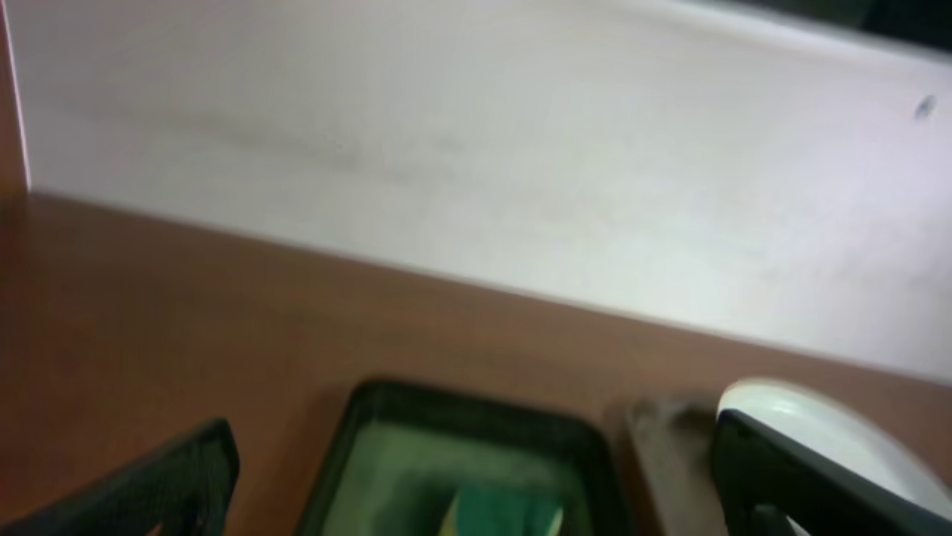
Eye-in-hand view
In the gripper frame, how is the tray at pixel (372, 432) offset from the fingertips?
7.9 centimeters left, 19.4 centimeters down and 19.8 centimeters forward
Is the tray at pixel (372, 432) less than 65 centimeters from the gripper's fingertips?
yes
